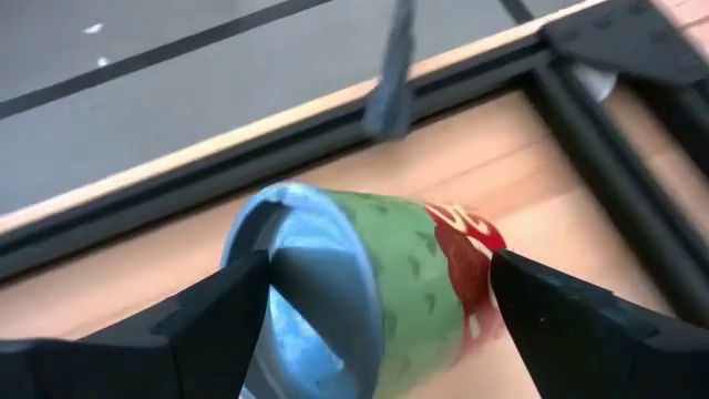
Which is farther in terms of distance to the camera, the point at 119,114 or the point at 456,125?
the point at 119,114

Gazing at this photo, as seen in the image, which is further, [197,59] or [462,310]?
[197,59]

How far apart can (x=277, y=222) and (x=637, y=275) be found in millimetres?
174

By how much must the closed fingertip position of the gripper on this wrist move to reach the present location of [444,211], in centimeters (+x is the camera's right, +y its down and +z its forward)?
(2.0, -1.6, 0.8)

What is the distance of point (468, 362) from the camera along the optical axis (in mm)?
164

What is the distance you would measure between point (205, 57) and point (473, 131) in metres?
1.248

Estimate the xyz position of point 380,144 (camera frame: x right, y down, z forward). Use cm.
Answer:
(1.6, -3.2, 20.1)

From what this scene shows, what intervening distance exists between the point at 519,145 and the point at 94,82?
143.7 centimetres

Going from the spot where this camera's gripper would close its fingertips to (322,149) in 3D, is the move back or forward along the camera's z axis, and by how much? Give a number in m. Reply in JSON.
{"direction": "forward", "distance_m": 0.085}

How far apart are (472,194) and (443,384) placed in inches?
3.66

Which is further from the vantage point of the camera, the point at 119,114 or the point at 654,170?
the point at 119,114

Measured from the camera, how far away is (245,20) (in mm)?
1234

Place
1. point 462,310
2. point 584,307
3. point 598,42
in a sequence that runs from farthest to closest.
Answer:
point 598,42 → point 462,310 → point 584,307

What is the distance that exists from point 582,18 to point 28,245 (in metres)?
0.321

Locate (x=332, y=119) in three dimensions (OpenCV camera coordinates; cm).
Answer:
(-1.0, -4.6, 19.6)

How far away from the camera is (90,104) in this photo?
1.189 m

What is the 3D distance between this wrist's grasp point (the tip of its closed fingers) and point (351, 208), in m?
0.026

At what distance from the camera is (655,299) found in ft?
0.549

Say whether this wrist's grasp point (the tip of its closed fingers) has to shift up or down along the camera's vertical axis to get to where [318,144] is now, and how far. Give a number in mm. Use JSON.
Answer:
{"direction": "up", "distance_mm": 50}

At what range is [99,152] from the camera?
112.7cm

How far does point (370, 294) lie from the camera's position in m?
0.084

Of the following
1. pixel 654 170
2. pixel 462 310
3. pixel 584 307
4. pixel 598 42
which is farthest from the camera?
pixel 598 42

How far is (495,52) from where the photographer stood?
19.9cm

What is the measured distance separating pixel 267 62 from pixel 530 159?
3.792 feet

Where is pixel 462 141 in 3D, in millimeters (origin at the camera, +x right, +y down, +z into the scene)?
(61, -34, 198)

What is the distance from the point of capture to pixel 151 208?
0.612 ft

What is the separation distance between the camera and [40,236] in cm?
18.2
